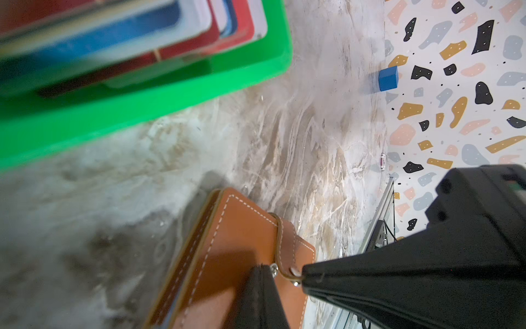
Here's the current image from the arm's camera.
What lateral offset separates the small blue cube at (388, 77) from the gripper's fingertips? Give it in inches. right by 10.4
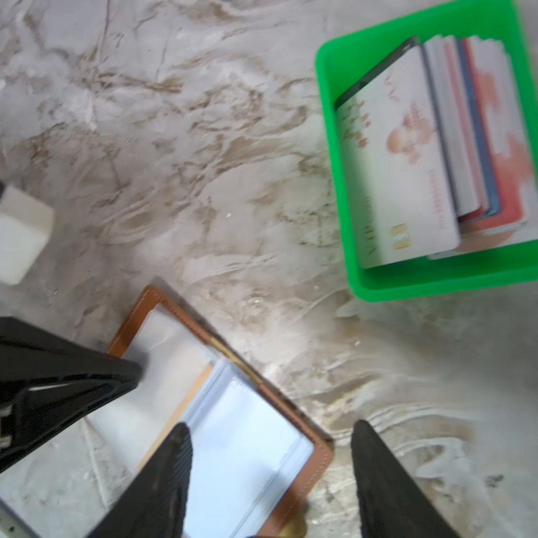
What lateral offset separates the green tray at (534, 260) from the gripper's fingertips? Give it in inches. right by 4.8
